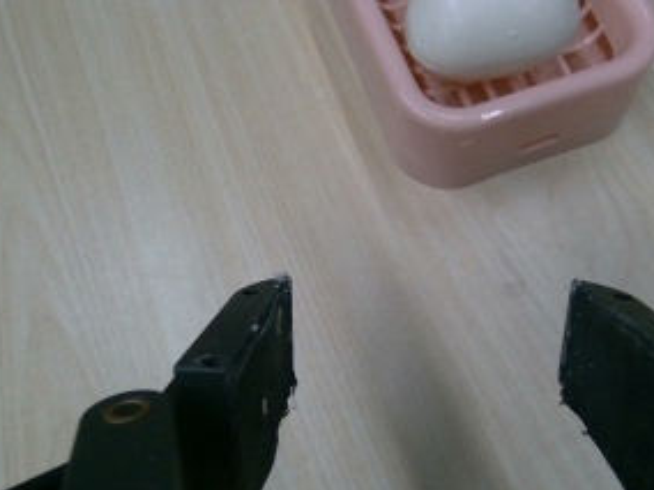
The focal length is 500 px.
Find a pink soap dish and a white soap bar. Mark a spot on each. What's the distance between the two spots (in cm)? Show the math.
Pink soap dish: at (466, 132), depth: about 14.5 cm
White soap bar: at (475, 40), depth: about 14.1 cm
Offset across the image: about 2.5 cm
Depth offset = 14.5 - 14.1 = 0.4 cm
Total distance = sqrt(offset across the image^2 + depth offset^2) = sqrt(2.5^2 + 0.4^2) = 2.5 cm
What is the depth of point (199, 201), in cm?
17.5
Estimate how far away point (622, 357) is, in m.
0.08
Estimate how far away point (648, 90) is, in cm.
18.1
